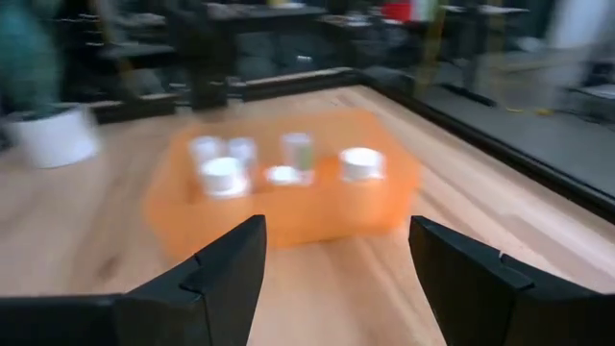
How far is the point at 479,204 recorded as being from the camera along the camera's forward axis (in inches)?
13.40

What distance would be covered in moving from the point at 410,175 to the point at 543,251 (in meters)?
0.141

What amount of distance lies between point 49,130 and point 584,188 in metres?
0.688

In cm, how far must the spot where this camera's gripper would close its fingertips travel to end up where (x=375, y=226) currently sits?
19.8

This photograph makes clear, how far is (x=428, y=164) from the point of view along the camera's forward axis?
419 millimetres

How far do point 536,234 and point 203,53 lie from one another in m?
0.623

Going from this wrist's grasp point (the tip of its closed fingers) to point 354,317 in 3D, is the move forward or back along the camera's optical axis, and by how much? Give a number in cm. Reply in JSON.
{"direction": "forward", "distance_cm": 12.6}

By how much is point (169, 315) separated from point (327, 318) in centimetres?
21.1

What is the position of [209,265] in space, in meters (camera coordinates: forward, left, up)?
(0.069, 0.023, -0.020)

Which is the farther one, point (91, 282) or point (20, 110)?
point (20, 110)

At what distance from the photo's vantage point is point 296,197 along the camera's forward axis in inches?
10.27

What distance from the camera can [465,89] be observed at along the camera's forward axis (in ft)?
10.759

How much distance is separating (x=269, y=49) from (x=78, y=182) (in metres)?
3.225

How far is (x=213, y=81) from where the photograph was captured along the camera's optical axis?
2.151 ft

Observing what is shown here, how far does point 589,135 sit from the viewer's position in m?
2.293

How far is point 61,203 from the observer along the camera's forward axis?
39.2 centimetres

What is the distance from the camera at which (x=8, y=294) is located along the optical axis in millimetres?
272

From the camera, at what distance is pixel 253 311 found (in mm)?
89

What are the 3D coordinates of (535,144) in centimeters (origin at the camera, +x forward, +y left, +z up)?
(225.3, -162.9, 21.7)

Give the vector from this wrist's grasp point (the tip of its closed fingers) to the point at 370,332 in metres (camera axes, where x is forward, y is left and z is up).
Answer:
(0.115, -0.031, -0.096)

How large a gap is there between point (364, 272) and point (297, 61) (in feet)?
11.160

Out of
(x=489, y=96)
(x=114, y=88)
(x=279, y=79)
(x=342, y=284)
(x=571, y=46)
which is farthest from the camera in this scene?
(x=571, y=46)

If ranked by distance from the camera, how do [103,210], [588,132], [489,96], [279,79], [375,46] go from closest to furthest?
[103,210]
[279,79]
[588,132]
[489,96]
[375,46]

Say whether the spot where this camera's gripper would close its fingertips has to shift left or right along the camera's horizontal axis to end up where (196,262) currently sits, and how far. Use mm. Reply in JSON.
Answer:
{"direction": "left", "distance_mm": 37}

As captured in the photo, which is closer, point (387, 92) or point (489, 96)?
point (387, 92)

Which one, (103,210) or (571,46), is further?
(571,46)

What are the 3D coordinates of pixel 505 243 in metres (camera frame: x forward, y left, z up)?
(0.288, -0.180, -0.065)
